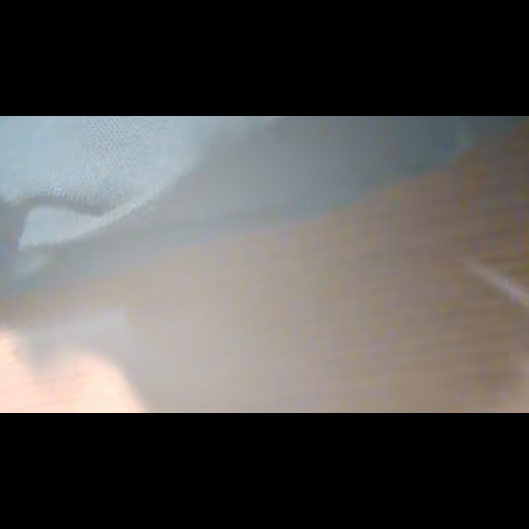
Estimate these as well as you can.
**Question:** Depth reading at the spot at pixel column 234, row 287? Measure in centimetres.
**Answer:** 15.8 centimetres

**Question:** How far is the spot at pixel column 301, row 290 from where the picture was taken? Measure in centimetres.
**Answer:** 14.8 centimetres

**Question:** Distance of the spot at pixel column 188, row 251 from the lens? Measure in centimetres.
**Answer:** 17.0 centimetres

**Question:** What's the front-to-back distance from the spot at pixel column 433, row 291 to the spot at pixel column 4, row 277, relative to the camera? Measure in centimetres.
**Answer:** 6.8 centimetres

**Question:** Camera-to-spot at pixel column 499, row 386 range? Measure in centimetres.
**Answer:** 11.9 centimetres

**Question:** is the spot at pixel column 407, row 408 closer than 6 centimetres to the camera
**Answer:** no

